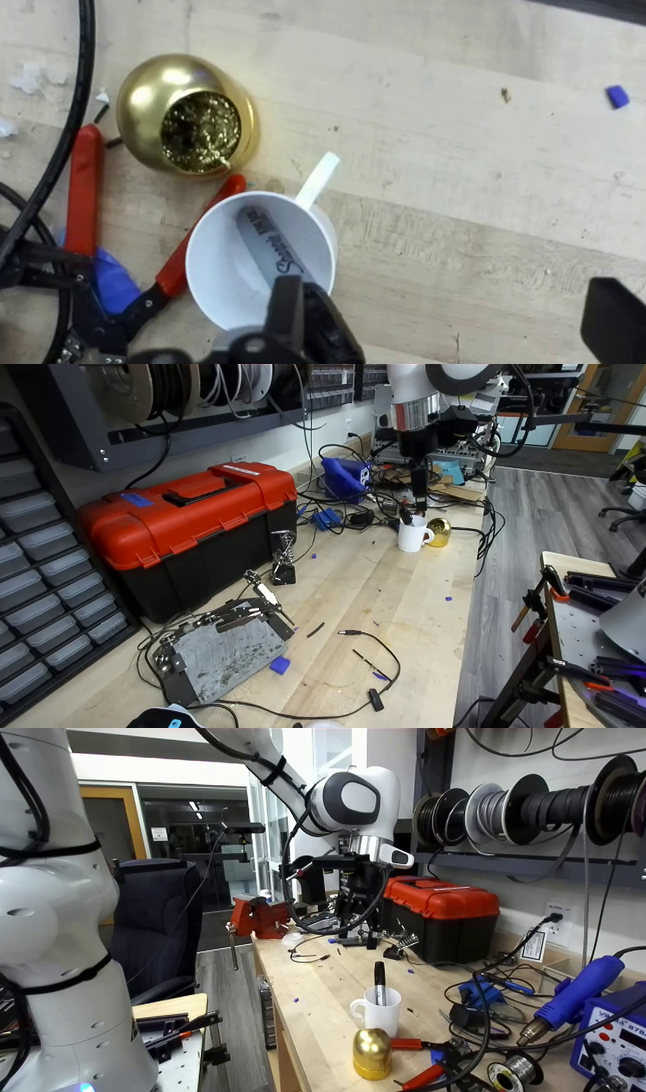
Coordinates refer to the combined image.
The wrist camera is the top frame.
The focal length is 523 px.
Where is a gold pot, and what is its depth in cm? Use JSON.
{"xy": [144, 119], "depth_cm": 26.4}
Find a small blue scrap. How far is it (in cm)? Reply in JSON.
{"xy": [616, 97], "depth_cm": 31.3}
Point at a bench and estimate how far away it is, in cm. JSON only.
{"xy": [457, 141], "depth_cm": 32.2}
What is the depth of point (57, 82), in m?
0.33
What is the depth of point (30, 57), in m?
0.33
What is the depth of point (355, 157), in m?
0.33
